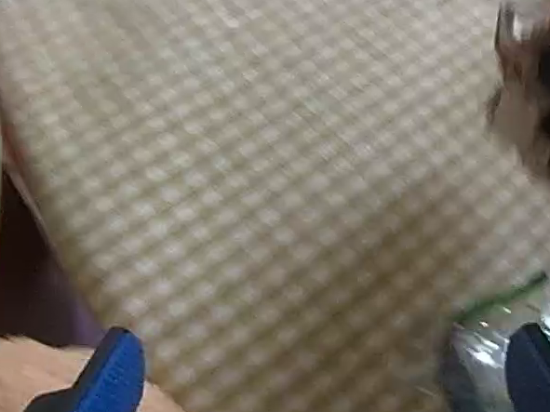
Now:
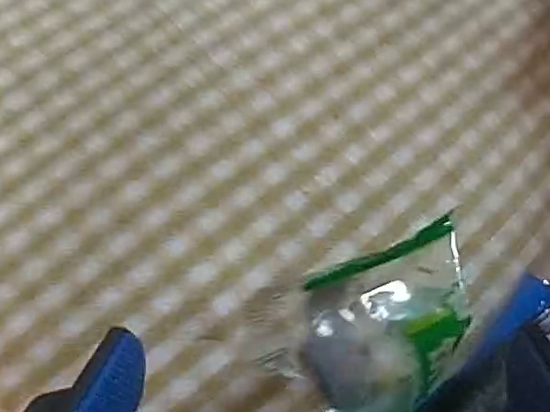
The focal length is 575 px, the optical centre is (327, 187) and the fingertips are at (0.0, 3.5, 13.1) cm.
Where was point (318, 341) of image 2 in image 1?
[445, 367]
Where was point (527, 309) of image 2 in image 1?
out of view
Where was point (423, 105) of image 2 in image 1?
[516, 189]
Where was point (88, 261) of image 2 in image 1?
[267, 307]
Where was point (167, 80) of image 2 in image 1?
[320, 167]
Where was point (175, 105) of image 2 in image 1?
[328, 187]
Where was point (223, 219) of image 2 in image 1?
[371, 274]
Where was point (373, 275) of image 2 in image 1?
[482, 316]
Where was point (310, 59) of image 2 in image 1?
[430, 151]
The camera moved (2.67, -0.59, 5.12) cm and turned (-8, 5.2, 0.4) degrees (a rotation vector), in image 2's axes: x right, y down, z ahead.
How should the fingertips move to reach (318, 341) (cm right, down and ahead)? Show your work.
In image 1: (445, 367)
Lens distortion: too large to triangulate
Depth: about 14.7 cm
Right of the camera = (x - centre x) * depth / focal length = (318 - 327) * 14.7 / 575 = -0.2 cm
Down from the camera = (y - centre y) * depth / focal length = (341 - 187) * 14.7 / 575 = 3.9 cm
From the fingertips = (right, down, depth) - fingertips = (-0.2, 3.9, 14.7) - (0.0, 3.5, 13.1) = (-0.2, 0.4, 1.6) cm
Is that point where the fingertips would close? maybe
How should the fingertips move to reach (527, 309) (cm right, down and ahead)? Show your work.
In image 1: out of view, so can't triangulate
Depth: about 15.2 cm
Right of the camera: about 5.6 cm
Down from the camera: about 3.4 cm
From the fingertips = (right, down, depth) - fingertips = (5.6, 3.4, 15.2) - (0.0, 3.5, 13.1) = (5.6, -0.1, 2.1) cm
Is that point where the fingertips would close? no
